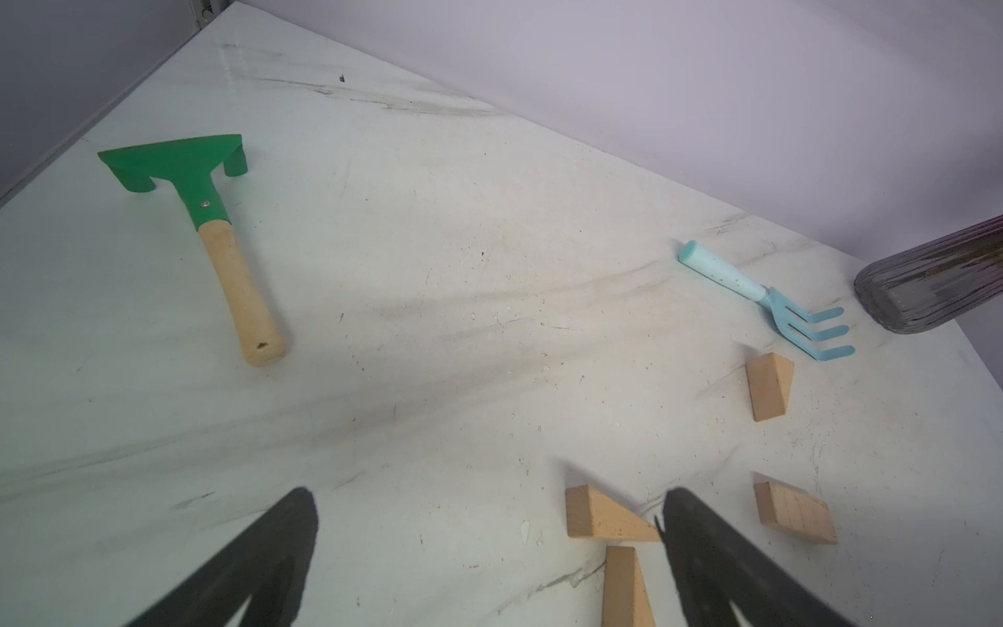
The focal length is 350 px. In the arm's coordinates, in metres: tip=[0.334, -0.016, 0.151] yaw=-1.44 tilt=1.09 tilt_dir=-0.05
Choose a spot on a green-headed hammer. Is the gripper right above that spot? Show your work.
Green-headed hammer: at (178, 162)
Going straight down, the gripper lands at: (417, 538)
Gap right in the picture: about -0.179 m
Gap up in the picture: about 0.184 m
Picture right, in the arm's axes = (cos(yaw), sin(yaw)) = (cos(-1.44), sin(-1.44)) = (0.130, -0.991)
Picture up, in the arm's axes = (-sin(yaw), cos(yaw)) = (0.991, 0.130)
Move = gap right * picture right + gap up * picture up = -0.179 * (0.130, -0.991) + 0.184 * (0.991, 0.130) = (0.159, 0.201) m
Target = tip + move = (0.334, -0.016) + (0.159, 0.201) = (0.493, 0.185) m
Distance to move = sqrt(0.159^2 + 0.201^2) = 0.256 m
Lined up (within 0.02 m)? 0.256 >= 0.02, so no
